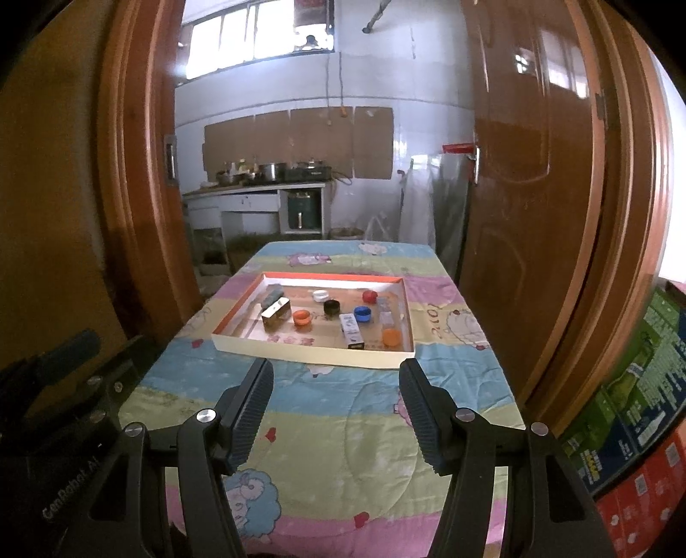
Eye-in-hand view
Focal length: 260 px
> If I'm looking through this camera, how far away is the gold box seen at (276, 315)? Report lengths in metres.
0.451
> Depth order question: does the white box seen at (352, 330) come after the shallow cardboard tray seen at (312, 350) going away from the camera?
Yes
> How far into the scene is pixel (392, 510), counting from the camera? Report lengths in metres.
0.180
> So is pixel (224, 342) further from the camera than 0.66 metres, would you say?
No
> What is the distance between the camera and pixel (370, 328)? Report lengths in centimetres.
43.1
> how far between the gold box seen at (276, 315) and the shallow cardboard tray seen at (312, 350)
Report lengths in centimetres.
12.9
